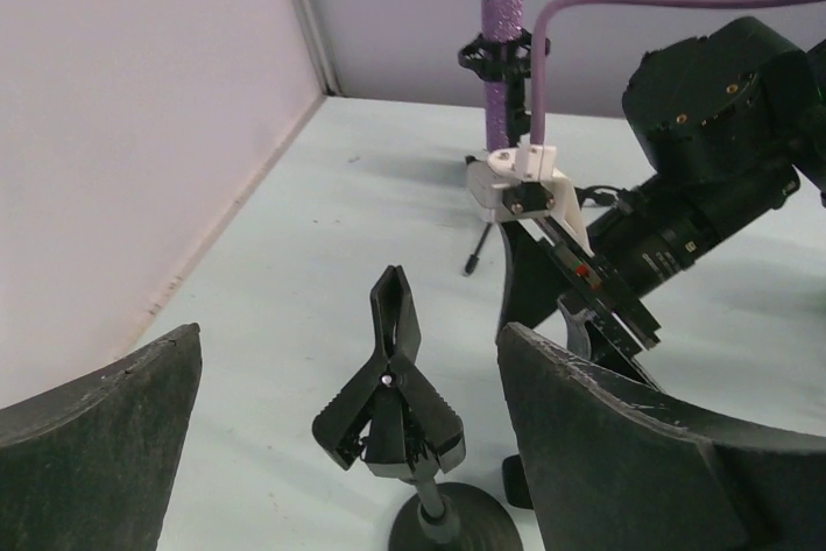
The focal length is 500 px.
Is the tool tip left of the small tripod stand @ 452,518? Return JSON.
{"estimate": true}

